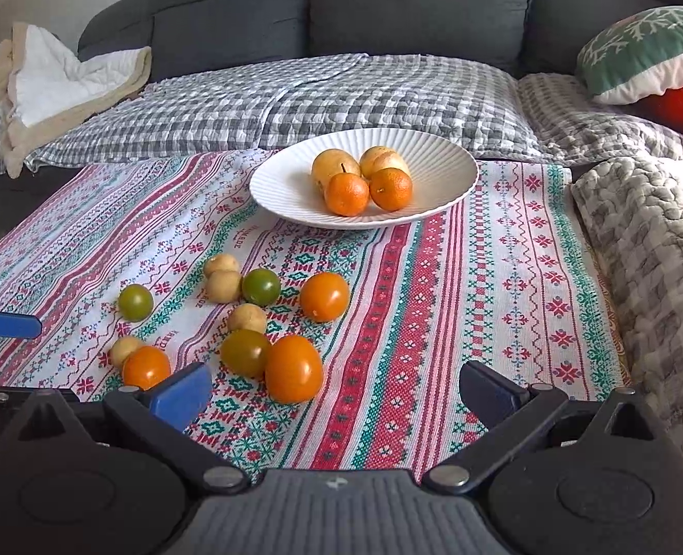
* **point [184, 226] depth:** 366 millimeters
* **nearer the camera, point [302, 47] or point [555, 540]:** point [555, 540]
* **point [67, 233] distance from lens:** 401 millimeters
